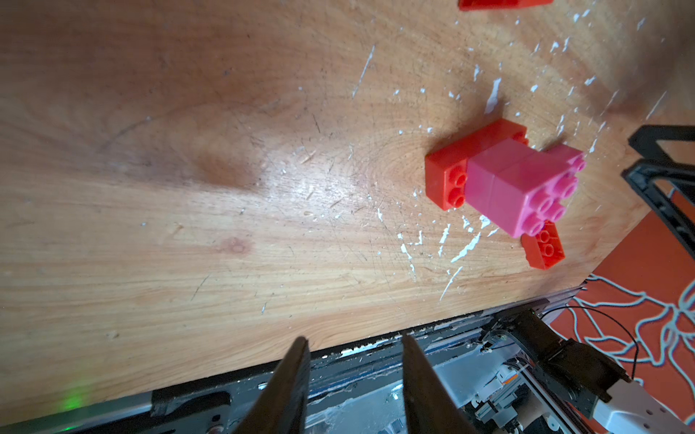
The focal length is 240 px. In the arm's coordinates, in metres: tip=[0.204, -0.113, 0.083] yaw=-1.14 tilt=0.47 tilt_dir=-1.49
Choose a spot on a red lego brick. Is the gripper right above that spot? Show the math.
Red lego brick: pixel (544, 250)
Where the gripper would land: (301, 237)
Error right in the image ≈ 0.253 m
Error up in the image ≈ -0.095 m
Image right, in the arm's axes = (cos(yaw), sin(yaw)) = (cos(-1.14), sin(-1.14)) = (0.418, -0.909)
Image up, in the arm's axes = (-sin(yaw), cos(yaw)) = (0.909, 0.418)
Move = error right × image right + error up × image up = 0.253 × (0.418, -0.909) + (-0.095) × (0.909, 0.418) = (0.019, -0.270) m
Goal = tip + move = (0.204, -0.113) + (0.019, -0.270) = (0.223, -0.383) m
Distance to move = √(0.019² + (-0.270)²) = 0.271 m
Lined up (within 0.02 m)? 0.271 ≥ 0.02, so no
